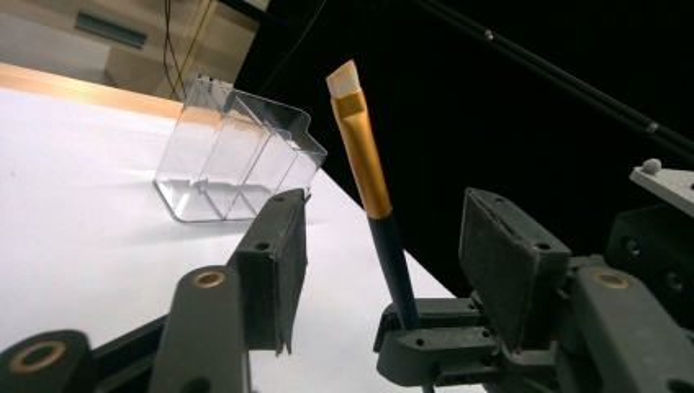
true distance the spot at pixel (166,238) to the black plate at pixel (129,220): no black plate in this image
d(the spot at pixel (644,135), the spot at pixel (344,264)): 0.75 m
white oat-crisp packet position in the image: not in frame
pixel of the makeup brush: (365,169)
